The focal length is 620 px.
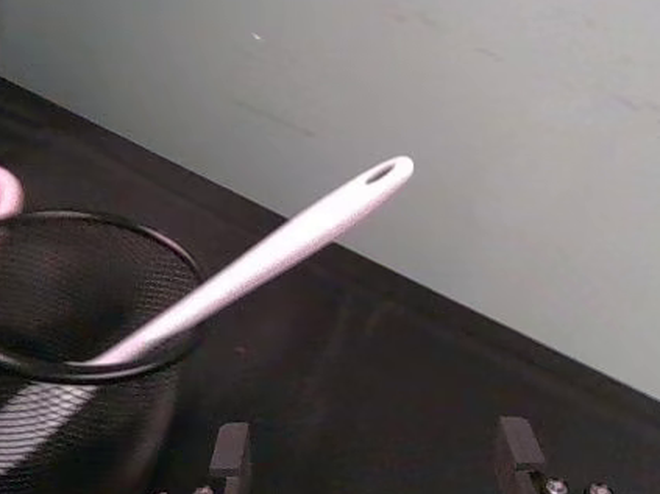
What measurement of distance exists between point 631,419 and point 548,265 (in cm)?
36.5

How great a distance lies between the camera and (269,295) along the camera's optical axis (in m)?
0.41

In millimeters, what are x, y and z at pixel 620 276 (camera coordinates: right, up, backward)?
(349, -35, -738)

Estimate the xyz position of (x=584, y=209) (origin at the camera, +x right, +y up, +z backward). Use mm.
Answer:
(298, 44, -717)

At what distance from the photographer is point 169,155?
0.87 m

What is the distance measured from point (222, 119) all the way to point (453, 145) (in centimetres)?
30.9

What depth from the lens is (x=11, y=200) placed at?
0.922ft

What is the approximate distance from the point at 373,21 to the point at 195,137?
29.9 centimetres

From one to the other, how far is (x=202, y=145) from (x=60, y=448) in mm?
687

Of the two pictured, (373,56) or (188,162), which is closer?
(373,56)

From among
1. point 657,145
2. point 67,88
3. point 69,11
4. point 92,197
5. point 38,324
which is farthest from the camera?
point 67,88

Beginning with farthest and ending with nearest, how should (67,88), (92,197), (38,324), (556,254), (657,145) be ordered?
(67,88) > (556,254) > (657,145) > (92,197) > (38,324)

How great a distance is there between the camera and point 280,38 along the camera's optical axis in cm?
74.4

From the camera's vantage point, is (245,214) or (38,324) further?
(245,214)

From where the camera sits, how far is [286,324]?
15.25 inches

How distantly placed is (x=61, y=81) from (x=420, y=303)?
0.69 m

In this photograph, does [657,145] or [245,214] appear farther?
[657,145]

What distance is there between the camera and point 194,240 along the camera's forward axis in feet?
1.39

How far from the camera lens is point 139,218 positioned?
1.388ft

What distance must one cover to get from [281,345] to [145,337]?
0.17m

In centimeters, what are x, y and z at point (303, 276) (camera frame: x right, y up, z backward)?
(-1.8, -2.0, -42.9)

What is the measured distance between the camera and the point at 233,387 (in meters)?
0.34

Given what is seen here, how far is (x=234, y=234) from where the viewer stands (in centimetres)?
44.1
